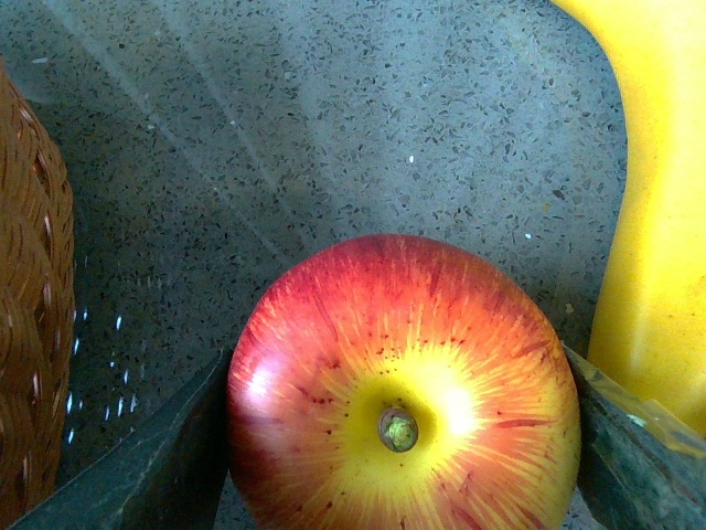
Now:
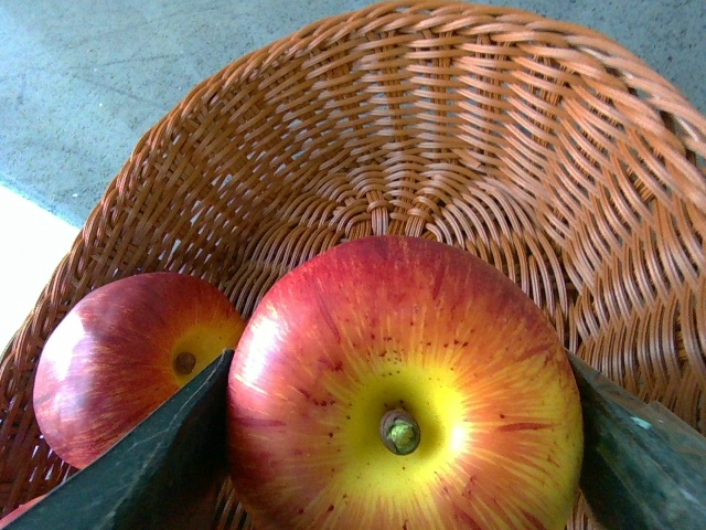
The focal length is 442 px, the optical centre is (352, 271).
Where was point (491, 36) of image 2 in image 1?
out of view
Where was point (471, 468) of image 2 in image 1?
moved
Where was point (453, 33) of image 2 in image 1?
out of view
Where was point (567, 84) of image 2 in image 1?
out of view
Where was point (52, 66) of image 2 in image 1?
out of view
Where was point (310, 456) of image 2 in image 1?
moved
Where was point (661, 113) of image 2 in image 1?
out of view
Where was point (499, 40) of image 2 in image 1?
out of view
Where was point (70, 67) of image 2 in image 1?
out of view
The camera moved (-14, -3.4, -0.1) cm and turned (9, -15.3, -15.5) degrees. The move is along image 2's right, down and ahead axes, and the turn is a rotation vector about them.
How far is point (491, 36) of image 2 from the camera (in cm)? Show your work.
In image 1: out of view, so can't triangulate
Estimated depth ≈ 16.4 cm
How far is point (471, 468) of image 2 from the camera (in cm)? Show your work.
In image 1: it moved, so can't triangulate
Estimated depth ≈ 6.9 cm
